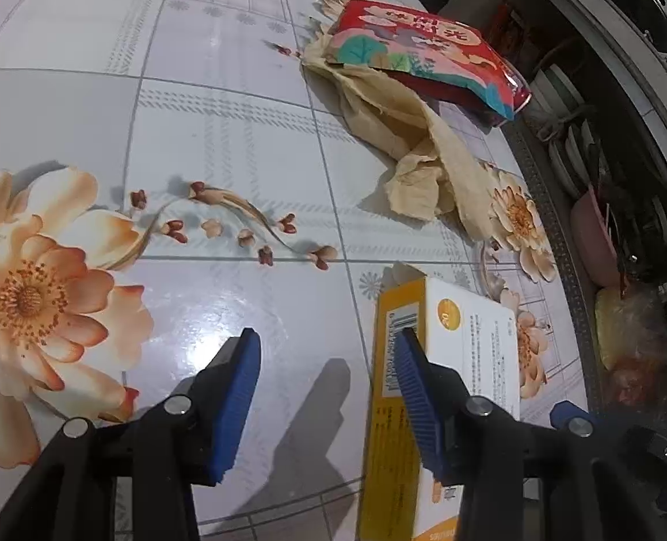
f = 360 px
farther object (the spot at pixel column 202, row 419 | the spot at pixel column 391, row 241):
the spot at pixel column 391, row 241
farther object (the spot at pixel column 304, row 150 | the spot at pixel column 247, row 436):
the spot at pixel column 304, row 150
farther object (the spot at pixel column 278, row 288 | the spot at pixel column 46, row 249):
the spot at pixel column 278, row 288
the spot at pixel column 578, row 148 distance from viewpoint:
0.681 m
point-to-point distance the spot at pixel column 578, row 148–the spot at pixel column 391, row 241:
0.808 m
3D dist the spot at pixel column 247, row 436 to the spot at pixel column 278, row 288:
0.058 m
the spot at pixel column 202, row 419–the spot at pixel column 304, row 150 distance:
0.141 m
